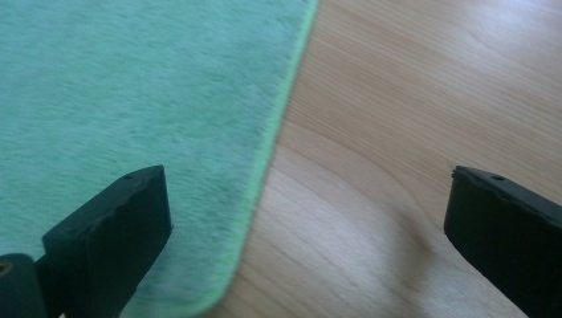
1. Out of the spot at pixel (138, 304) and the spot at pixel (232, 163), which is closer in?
The spot at pixel (138, 304) is the nearer one.
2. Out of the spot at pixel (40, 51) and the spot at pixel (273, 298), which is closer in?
The spot at pixel (273, 298) is the nearer one.
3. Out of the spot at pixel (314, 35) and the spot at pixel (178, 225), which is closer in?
The spot at pixel (178, 225) is the nearer one.
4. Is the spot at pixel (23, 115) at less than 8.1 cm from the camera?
no
